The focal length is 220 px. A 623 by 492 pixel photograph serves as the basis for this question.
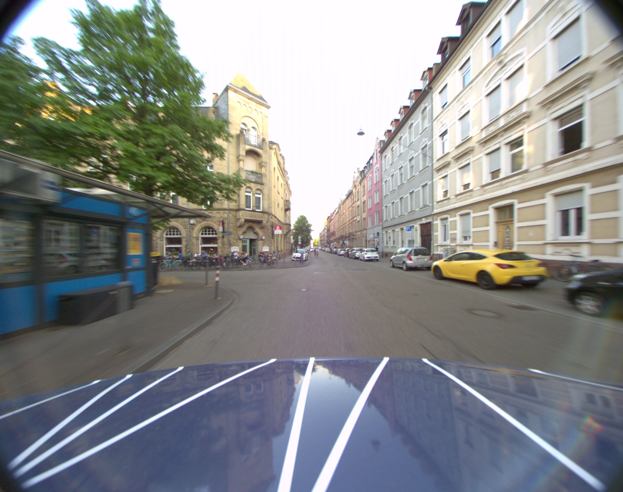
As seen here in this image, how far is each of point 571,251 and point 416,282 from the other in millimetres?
6032

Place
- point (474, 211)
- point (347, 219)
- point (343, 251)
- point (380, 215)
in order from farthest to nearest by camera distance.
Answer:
point (347, 219) > point (343, 251) > point (380, 215) > point (474, 211)

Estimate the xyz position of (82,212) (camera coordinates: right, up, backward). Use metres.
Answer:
(-4.96, 0.77, -4.70)

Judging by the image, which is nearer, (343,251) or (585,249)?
(585,249)

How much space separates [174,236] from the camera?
2109cm

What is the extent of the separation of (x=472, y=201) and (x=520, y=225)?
3787 mm

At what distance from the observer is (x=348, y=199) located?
2446 inches

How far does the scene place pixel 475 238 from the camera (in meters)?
14.3

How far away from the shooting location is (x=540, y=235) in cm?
1023

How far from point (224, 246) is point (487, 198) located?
67.6 feet

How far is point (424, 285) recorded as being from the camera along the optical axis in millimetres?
9673

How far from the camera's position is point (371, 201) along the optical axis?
128 feet

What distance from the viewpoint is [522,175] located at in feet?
36.1

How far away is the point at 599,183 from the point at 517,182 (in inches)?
132

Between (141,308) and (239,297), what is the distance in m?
2.77

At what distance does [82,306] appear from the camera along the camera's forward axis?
413cm

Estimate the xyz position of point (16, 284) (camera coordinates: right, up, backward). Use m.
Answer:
(-5.00, -0.61, -3.70)

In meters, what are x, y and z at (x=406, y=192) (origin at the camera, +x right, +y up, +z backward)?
(10.44, 6.24, -24.27)

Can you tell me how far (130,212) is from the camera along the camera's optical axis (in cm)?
597

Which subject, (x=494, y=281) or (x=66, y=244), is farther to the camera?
(x=494, y=281)

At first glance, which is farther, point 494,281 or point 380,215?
point 380,215

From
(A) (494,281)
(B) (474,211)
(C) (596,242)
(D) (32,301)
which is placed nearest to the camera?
(D) (32,301)

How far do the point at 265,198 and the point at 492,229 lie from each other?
18771 millimetres
